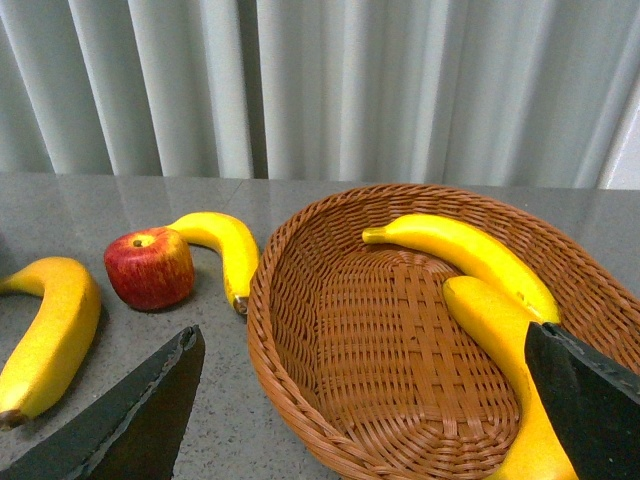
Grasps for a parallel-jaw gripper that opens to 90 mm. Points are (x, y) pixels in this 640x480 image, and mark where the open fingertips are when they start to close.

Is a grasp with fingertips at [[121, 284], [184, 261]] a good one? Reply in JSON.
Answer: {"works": false, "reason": "too_narrow"}

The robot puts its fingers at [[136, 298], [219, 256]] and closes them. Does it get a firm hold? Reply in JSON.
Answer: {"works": false, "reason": "slips"}

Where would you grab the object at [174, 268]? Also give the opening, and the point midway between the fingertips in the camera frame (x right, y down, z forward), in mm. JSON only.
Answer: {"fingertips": [[98, 286], [202, 258]], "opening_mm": 90, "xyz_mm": [-151, 24, 357]}

